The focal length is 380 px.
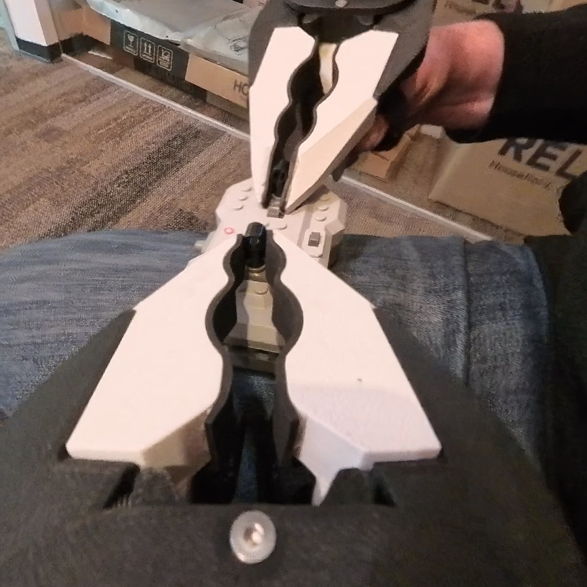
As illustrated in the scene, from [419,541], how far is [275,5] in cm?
24.5

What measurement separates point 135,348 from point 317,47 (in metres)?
0.18

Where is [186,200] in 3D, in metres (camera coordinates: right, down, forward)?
(-0.352, -0.299, 1.156)

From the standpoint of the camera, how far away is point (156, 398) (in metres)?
0.07

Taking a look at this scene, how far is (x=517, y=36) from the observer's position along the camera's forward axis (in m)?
0.26

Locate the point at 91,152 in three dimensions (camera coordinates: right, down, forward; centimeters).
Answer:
(-69.7, -48.2, 119.1)

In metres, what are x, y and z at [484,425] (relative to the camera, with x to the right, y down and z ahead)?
(0.033, 0.023, 0.072)

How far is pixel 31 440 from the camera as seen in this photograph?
0.202 ft

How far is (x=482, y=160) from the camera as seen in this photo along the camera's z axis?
1.23 metres

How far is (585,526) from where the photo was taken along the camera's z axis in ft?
0.43

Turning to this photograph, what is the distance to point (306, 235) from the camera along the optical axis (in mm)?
164

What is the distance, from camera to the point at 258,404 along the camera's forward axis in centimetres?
14.6

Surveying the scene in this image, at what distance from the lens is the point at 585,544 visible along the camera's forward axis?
131 millimetres

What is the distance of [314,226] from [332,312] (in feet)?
0.27

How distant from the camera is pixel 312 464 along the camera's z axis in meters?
0.07

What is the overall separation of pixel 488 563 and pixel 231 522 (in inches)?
1.29

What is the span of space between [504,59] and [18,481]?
336 millimetres
